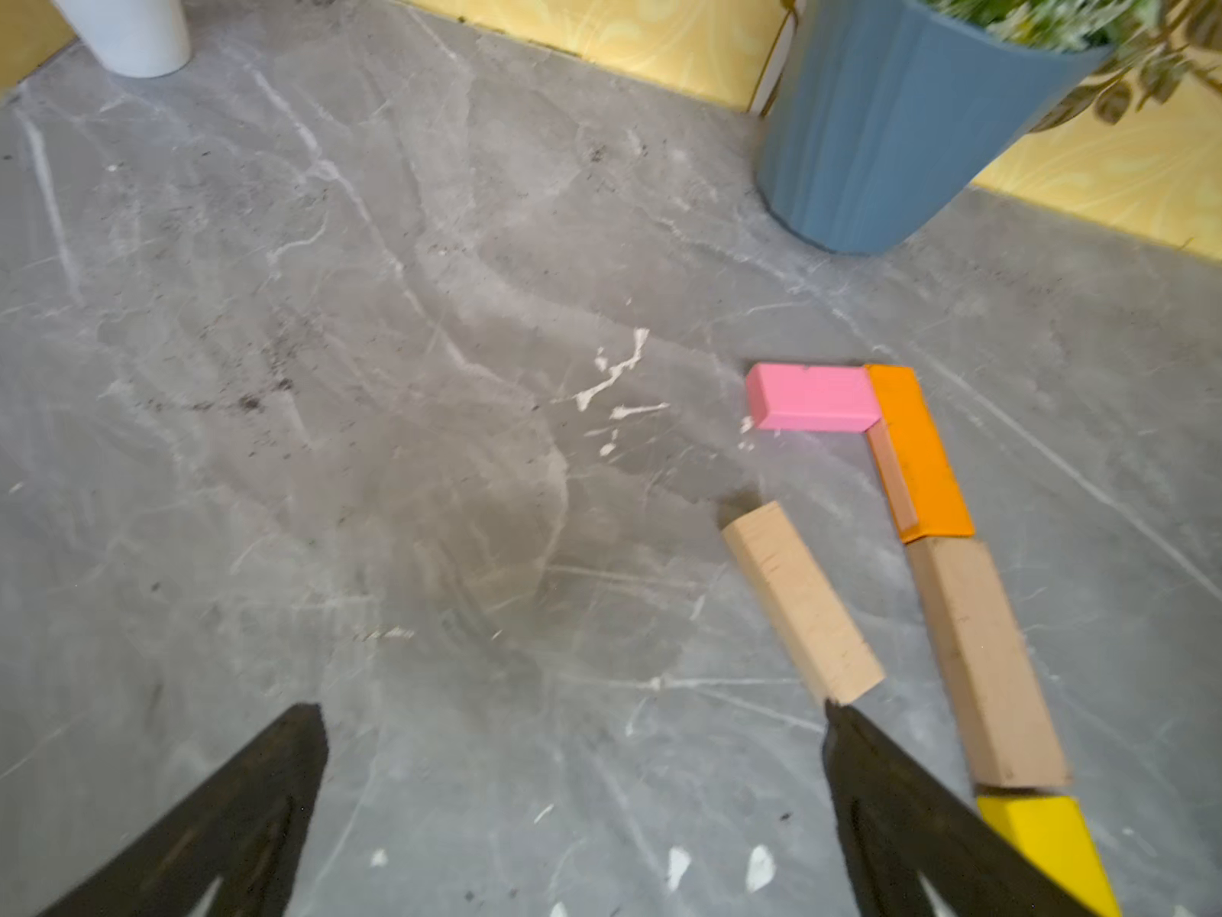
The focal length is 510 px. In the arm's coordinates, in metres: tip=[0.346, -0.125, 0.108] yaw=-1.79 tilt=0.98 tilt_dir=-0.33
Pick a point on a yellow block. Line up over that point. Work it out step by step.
Yellow block: at (1041, 823)
Going straight down, the gripper lands at: (517, 738)
Error right in the image: about 0.187 m
Error up in the image: about -0.025 m
Image right, in the arm's axes = (cos(yaw), sin(yaw)) = (cos(-1.79), sin(-1.79)) = (-0.217, -0.976)
Image up, in the arm's axes = (-sin(yaw), cos(yaw)) = (0.976, -0.217)
Move = error right * image right + error up * image up = 0.187 * (-0.217, -0.976) + (-0.025) * (0.976, -0.217) = (-0.065, -0.177) m
New position = tip + move = (0.346, -0.125) + (-0.065, -0.177) = (0.281, -0.302) m
Distance to move = sqrt((-0.065)^2 + (-0.177)^2) = 0.189 m
Already lined up (within 0.02 m)? 0.189 >= 0.02, so no
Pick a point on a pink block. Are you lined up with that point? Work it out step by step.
Pink block: at (822, 399)
Going straight down, the gripper lands at: (517, 738)
Error right in the image: about 0.142 m
Error up in the image: about 0.138 m
Image right, in the arm's axes = (cos(yaw), sin(yaw)) = (cos(-1.79), sin(-1.79)) = (-0.217, -0.976)
Image up, in the arm's axes = (-sin(yaw), cos(yaw)) = (0.976, -0.217)
Move = error right * image right + error up * image up = 0.142 * (-0.217, -0.976) + 0.138 * (0.976, -0.217) = (0.104, -0.169) m
New position = tip + move = (0.346, -0.125) + (0.104, -0.169) = (0.450, -0.294) m
Distance to move = sqrt(0.104^2 + (-0.169)^2) = 0.198 m
Lined up (within 0.02 m)? 0.198 >= 0.02, so no
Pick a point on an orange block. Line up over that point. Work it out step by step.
Orange block: at (929, 510)
Going straight down, the gripper lands at: (517, 738)
Error right in the image: about 0.183 m
Error up in the image: about 0.087 m
Image right, in the arm's axes = (cos(yaw), sin(yaw)) = (cos(-1.79), sin(-1.79)) = (-0.217, -0.976)
Image up, in the arm's axes = (-sin(yaw), cos(yaw)) = (0.976, -0.217)
Move = error right * image right + error up * image up = 0.183 * (-0.217, -0.976) + 0.087 * (0.976, -0.217) = (0.045, -0.197) m
New position = tip + move = (0.346, -0.125) + (0.045, -0.197) = (0.391, -0.322) m
Distance to move = sqrt(0.045^2 + (-0.197)^2) = 0.202 m
Already lined up (within 0.02 m)? 0.202 >= 0.02, so no
